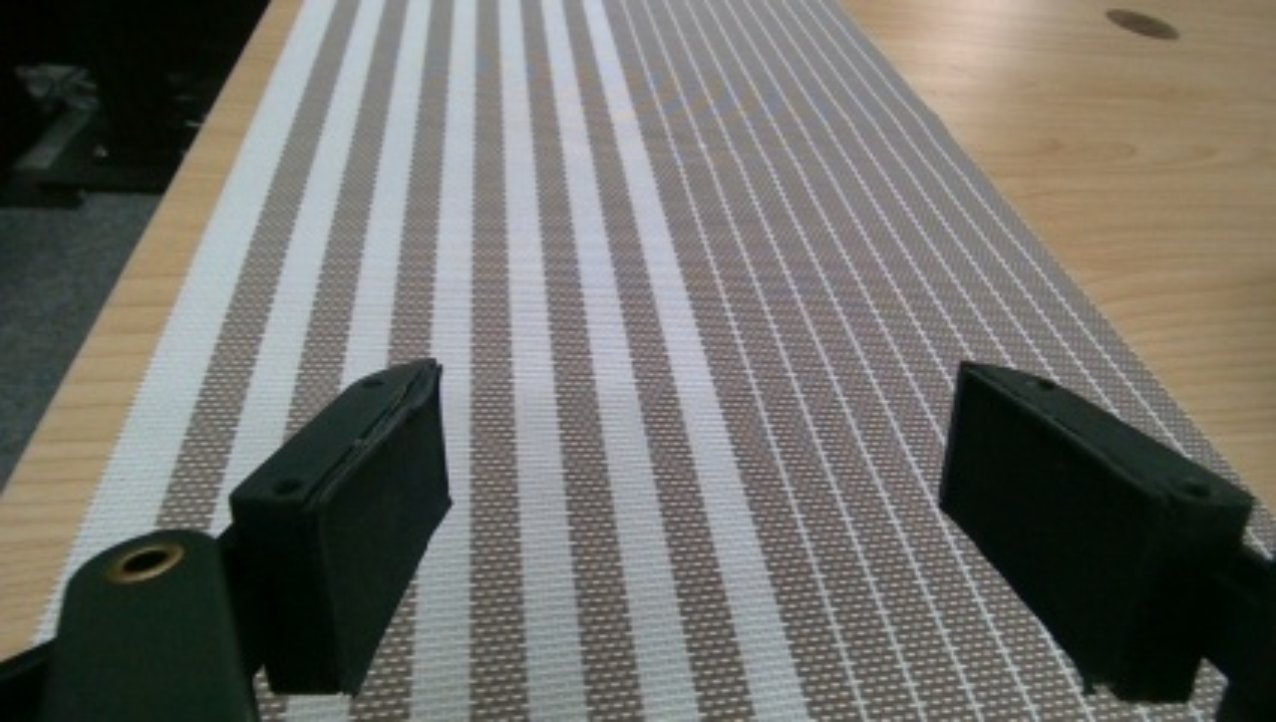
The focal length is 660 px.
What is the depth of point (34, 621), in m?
0.123
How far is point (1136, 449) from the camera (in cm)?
7.2
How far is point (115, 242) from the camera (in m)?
1.096
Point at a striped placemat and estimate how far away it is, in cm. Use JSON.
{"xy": [627, 203], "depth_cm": 24.1}
